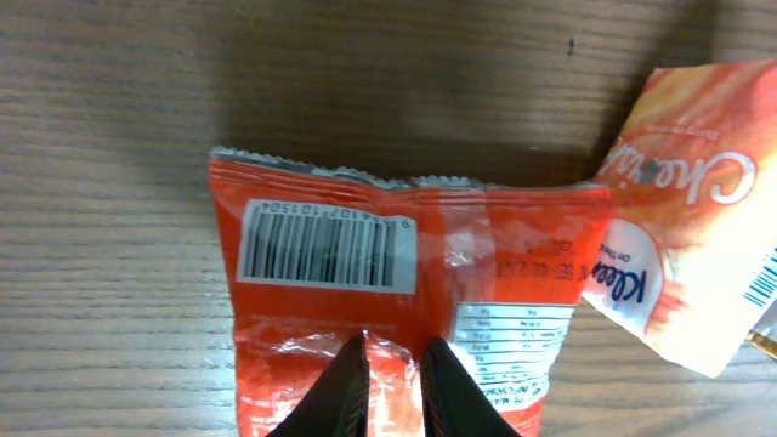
Q1. Do the fingers need to come up or go down in the wrist cam's view to aim at the red pouch?
A1. Up

Q2. How far would the fingers have to move in a straight line to touch the tissue pack?
A2. 7.9cm

Q3. How far ahead of your fingertips is the red pouch, counting only the way the gripper faces?
A3. 0.6cm

